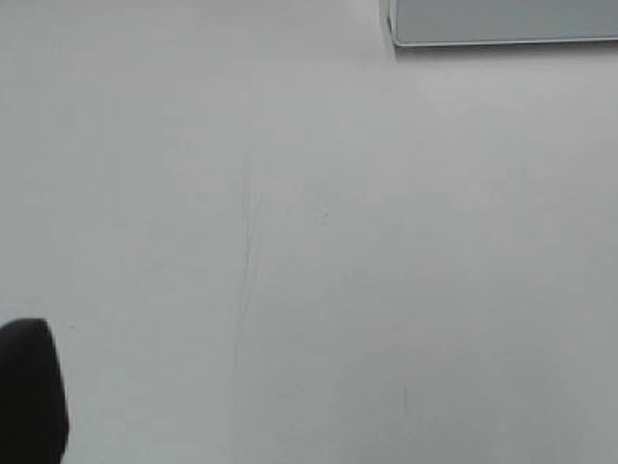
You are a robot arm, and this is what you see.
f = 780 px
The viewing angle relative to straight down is 36°.
